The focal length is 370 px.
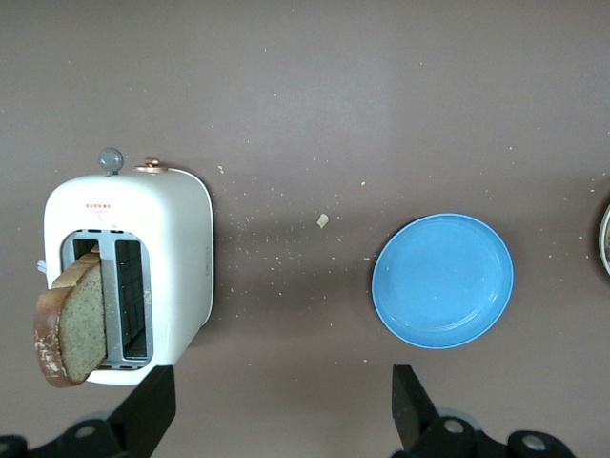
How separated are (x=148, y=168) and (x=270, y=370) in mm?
341

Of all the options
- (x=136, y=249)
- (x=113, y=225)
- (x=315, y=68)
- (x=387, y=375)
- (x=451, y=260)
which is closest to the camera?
(x=113, y=225)

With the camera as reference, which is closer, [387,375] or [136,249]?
[136,249]

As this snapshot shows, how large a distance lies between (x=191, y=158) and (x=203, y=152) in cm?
1.9

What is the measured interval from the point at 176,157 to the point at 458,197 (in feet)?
1.29

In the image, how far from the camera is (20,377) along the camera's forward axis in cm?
56.8

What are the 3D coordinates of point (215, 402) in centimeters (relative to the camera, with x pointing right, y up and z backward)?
(-14.5, -26.5, -57.6)

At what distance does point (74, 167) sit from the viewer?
1.648 feet

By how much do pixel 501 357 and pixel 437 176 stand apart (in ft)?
0.98

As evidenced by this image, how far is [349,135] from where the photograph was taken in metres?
0.50

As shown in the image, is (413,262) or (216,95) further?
(413,262)

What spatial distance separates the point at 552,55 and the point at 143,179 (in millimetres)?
526

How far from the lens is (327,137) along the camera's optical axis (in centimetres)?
49.6

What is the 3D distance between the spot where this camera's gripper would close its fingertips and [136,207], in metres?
0.26

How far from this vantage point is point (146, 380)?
135 mm

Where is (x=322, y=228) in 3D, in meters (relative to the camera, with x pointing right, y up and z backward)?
(0.020, 0.006, -0.521)

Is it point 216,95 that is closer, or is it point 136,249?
point 136,249

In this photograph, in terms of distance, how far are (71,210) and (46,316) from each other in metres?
0.10

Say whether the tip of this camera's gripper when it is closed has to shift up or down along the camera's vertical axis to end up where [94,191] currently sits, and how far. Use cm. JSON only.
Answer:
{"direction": "up", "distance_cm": 10.2}

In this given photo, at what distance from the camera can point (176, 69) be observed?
1.568 feet

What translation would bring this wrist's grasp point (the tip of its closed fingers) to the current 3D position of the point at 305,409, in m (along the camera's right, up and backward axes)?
(0.006, -0.216, -0.415)

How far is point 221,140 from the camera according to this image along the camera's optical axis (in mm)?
496

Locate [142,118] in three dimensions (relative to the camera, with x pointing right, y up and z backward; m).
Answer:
(-0.221, 0.152, -0.490)

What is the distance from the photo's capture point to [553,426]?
587 millimetres

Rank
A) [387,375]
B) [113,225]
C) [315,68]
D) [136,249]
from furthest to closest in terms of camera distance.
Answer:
[387,375]
[315,68]
[136,249]
[113,225]

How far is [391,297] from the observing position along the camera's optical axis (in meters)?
0.53

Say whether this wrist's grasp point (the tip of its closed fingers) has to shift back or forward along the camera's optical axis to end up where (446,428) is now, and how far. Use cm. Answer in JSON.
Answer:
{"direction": "back", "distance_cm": 6.2}
